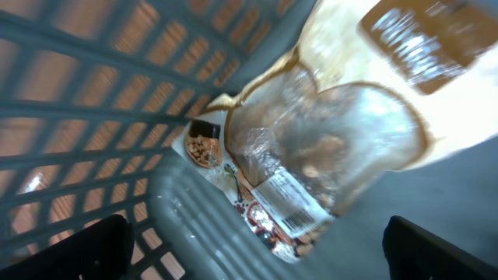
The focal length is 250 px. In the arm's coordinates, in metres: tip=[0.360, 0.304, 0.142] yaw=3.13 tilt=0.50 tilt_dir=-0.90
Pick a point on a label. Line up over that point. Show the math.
Label: at (298, 214)
Spot straight below the gripper: (290, 178)
Gap right in the image ≈ 0.007 m
Gap up in the image ≈ -0.026 m
Image right, in the arm's axes = (cos(yaw), sin(yaw)) = (cos(3.13), sin(3.13)) = (-1.000, 0.012)
Image up, in the arm's axes = (-sin(yaw), cos(yaw)) = (-0.012, -1.000)
Move = gap right × image right + gap up × image up = 0.007 × (-1.000, 0.012) + (-0.026) × (-0.012, -1.000) = (-0.007, 0.026) m
Target = tip + move = (0.360, 0.304) + (-0.007, 0.026) = (0.353, 0.330) m
Distance to move = √((-0.007)² + 0.026²) = 0.027 m
Lined up already (within 0.02 m)? 0.027 ≥ 0.02, so no
